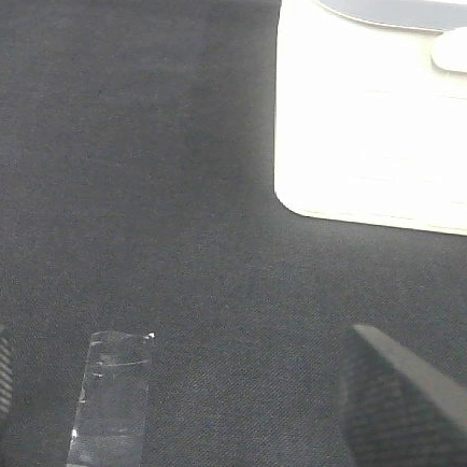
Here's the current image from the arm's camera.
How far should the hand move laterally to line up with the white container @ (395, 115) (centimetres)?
14.9 right

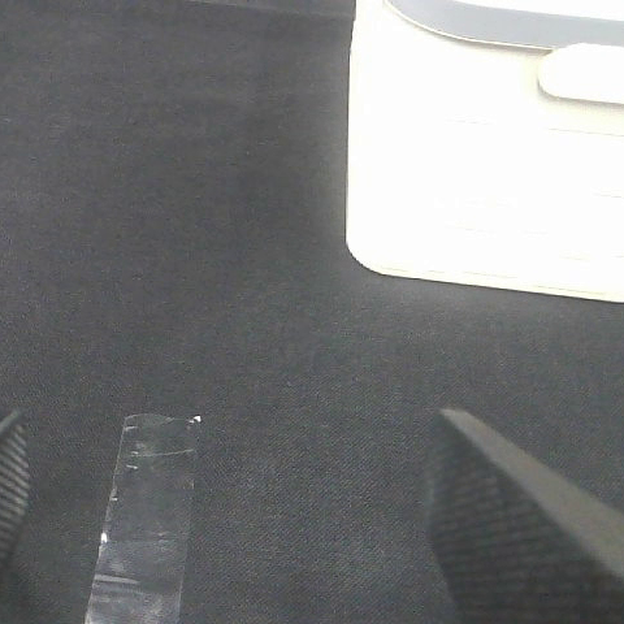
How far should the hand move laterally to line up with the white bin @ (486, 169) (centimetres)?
15.0 right

